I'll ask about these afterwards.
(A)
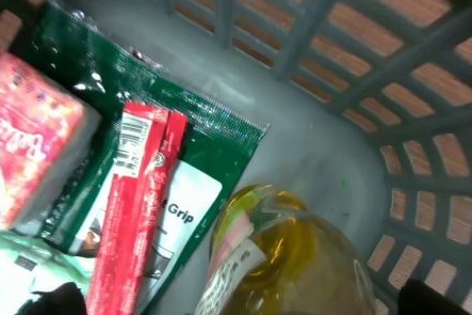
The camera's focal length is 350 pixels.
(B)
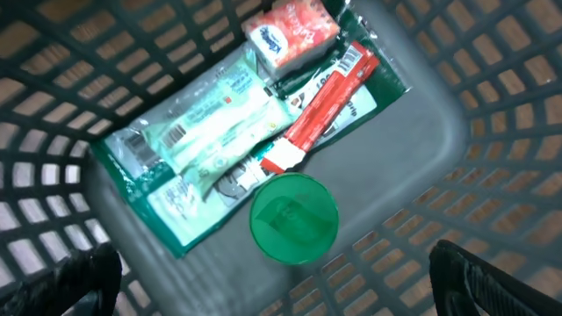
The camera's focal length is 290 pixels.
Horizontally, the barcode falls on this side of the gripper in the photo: left
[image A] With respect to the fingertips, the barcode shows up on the left side of the frame.
